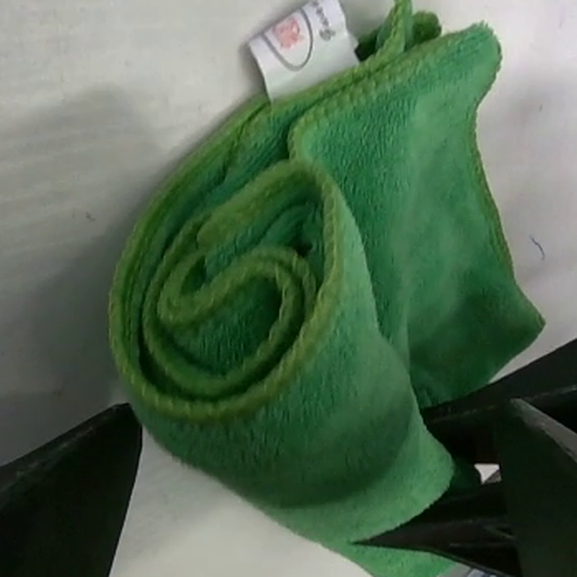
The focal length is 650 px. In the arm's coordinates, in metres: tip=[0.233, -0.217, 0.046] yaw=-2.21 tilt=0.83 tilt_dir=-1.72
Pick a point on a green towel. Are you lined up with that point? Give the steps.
Green towel: at (316, 288)
Where the gripper would land if lowered vertically: (218, 343)
Gap right in the picture ≈ -0.006 m (as if seen from straight overhead; perspective puts the point's pixel right of the landing spot)
Gap up in the picture ≈ 0.035 m
Picture right, in the arm's axes = (cos(yaw), sin(yaw)) = (cos(-2.21), sin(-2.21)) = (-0.597, -0.803)
Picture up, in the arm's axes = (-sin(yaw), cos(yaw)) = (0.803, -0.597)
Move = gap right · picture right + gap up · picture up = -0.006 · (-0.597, -0.803) + 0.035 · (0.803, -0.597) = (0.032, -0.016) m
Target = tip + move = (0.233, -0.217) + (0.032, -0.016) = (0.265, -0.233) m
Distance to move = √(0.032² + (-0.016)²) = 0.036 m
Lined up (within 0.02 m)? 0.036 ≥ 0.02, so no
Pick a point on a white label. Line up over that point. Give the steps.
White label: at (301, 50)
Where the gripper would land if lowered vertically: (218, 343)
Gap right in the picture ≈ 0.028 m
Gap up in the picture ≈ 0.072 m
Picture right, in the arm's axes = (cos(yaw), sin(yaw)) = (cos(-2.21), sin(-2.21)) = (-0.597, -0.803)
Picture up, in the arm's axes = (-sin(yaw), cos(yaw)) = (0.803, -0.597)
Move = gap right · picture right + gap up · picture up = 0.028 · (-0.597, -0.803) + 0.072 · (0.803, -0.597) = (0.041, -0.065) m
Target = tip + move = (0.233, -0.217) + (0.041, -0.065) = (0.274, -0.282) m
Distance to move = √(0.041² + (-0.065)²) = 0.077 m
Lined up to begin with (within 0.02 m)? 0.077 ≥ 0.02, so no
